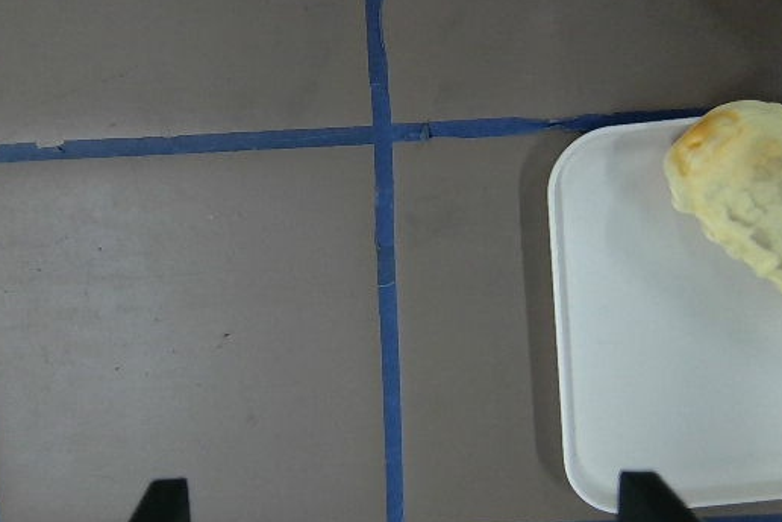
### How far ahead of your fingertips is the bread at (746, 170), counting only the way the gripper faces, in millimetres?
183 millimetres

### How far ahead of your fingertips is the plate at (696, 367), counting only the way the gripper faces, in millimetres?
235 millimetres

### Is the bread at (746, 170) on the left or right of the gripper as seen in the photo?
right

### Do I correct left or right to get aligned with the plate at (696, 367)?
right

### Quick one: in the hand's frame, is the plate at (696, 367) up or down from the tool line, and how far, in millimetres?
39 millimetres down

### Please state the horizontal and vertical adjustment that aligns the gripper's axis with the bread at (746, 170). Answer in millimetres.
179 millimetres right, then 73 millimetres up

